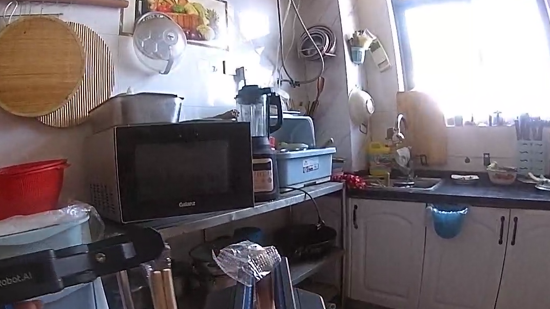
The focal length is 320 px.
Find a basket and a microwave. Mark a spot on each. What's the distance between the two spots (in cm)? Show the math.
Basket: at (24, 188), depth ≈ 60.3 cm
Microwave: at (147, 170), depth ≈ 79.9 cm
Difference across the image ≈ 27.3 cm
Depth difference = 79.9 - 60.3 = 19.6 cm
Total distance = sqrt(difference across the image^2 + depth difference^2) = sqrt(27.3^2 + 19.6^2) = 33.6 cm
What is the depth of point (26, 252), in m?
0.574
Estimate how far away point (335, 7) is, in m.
1.707
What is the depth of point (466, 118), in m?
1.607
